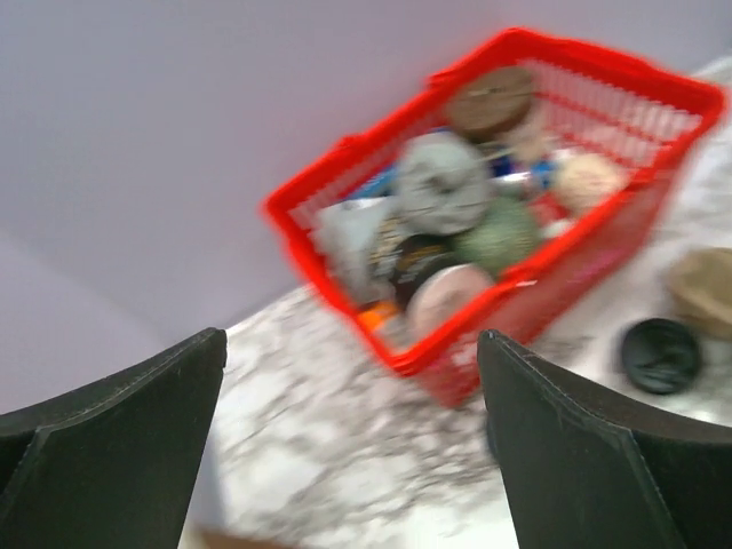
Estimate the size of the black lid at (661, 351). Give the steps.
Physical span ≈ 9.1 cm
Edges: (661, 318), (661, 394)
Span in the image = 394 - 318 = 76 px
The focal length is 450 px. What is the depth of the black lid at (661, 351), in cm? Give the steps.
Depth = focal length · physical span / span in the image = 450 · 9.1 / 76 = 53.9 cm
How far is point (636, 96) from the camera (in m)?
0.522
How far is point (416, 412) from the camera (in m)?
0.613
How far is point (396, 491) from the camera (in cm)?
56.4
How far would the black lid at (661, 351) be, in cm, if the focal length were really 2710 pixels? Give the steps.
Depth = focal length · physical span / span in the image = 2710 · 9.1 / 76 = 324.5 cm
